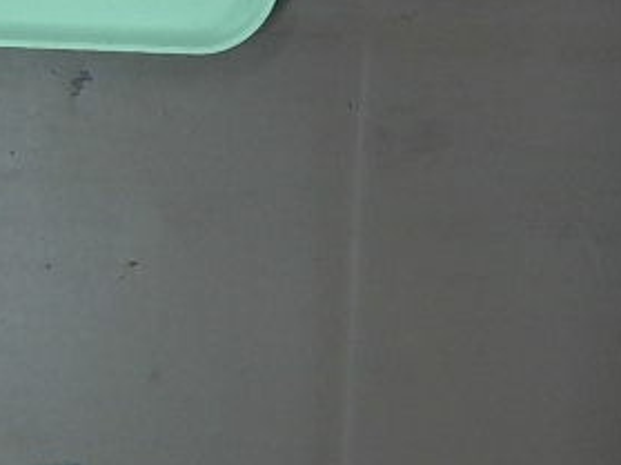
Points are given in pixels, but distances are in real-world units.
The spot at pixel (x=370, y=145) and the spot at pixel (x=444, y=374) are 10.9 centimetres apart.
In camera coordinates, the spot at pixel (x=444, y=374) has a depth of 47.1 centimetres.
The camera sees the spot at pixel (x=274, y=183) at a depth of 44.8 centimetres.
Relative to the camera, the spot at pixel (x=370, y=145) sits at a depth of 44.5 centimetres.
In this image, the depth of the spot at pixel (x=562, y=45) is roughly 43.6 centimetres.
